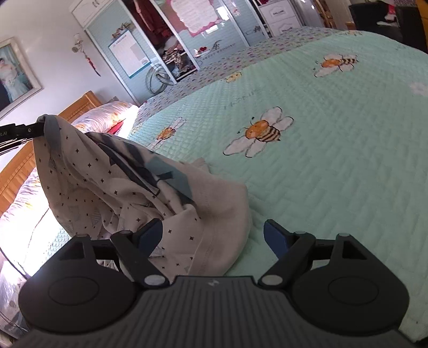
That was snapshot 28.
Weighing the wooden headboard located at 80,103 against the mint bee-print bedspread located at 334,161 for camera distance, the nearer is the mint bee-print bedspread.
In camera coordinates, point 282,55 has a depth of 27.7 inches.
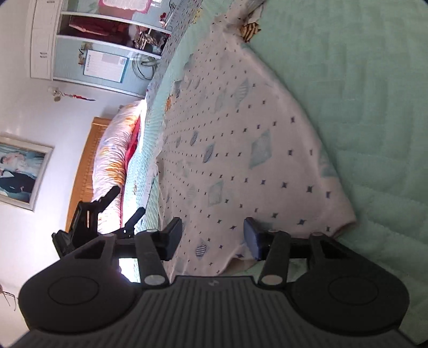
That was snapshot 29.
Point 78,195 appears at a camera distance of 57.2 inches.
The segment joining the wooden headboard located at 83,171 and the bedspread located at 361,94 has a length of 78.4 inches.
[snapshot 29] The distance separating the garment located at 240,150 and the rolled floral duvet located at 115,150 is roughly 56.9 inches.
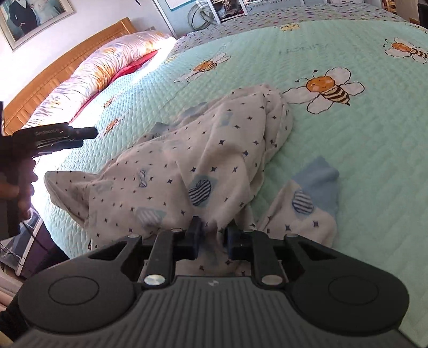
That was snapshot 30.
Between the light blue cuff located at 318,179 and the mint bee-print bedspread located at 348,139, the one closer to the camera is the light blue cuff.
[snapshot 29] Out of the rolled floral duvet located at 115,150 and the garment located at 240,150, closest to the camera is the garment.
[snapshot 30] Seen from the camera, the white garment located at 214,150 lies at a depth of 6.0 inches.
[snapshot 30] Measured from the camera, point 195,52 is 29.1 inches away.
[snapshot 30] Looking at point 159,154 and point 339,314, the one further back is point 159,154.
